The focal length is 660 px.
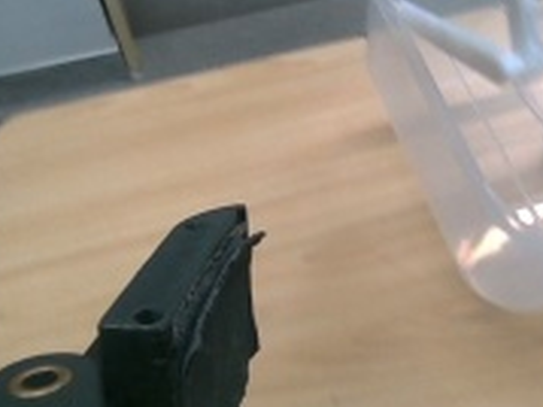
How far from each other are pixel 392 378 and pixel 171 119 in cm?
22.7

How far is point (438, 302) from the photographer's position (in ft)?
1.032

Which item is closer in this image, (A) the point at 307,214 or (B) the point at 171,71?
(A) the point at 307,214

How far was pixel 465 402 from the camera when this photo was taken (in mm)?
277

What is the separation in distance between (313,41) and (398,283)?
4.224 ft

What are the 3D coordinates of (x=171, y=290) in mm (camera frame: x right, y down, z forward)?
(-11, 10, 78)

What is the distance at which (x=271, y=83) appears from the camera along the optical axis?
449mm

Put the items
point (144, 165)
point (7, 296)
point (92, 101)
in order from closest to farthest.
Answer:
point (7, 296), point (144, 165), point (92, 101)

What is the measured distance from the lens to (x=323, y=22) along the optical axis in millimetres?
1592

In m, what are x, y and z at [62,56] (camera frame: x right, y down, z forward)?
(-0.428, -0.307, 1.446)

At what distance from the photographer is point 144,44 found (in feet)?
5.256

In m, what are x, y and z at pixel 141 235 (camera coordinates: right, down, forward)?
(-0.069, 0.017, 0.369)

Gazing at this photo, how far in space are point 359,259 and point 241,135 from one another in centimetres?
12.3

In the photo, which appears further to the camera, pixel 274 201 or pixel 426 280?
pixel 274 201

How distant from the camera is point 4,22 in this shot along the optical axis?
136.8 cm

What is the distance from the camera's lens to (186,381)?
0.073 meters

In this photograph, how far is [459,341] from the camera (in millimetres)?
298

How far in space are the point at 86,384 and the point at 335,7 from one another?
1.649 metres

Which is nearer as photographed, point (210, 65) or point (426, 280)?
point (426, 280)

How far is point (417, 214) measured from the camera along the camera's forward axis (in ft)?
1.164

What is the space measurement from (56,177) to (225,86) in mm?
123

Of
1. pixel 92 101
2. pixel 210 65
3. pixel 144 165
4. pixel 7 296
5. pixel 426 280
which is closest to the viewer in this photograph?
pixel 426 280

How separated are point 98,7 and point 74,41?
0.091 meters
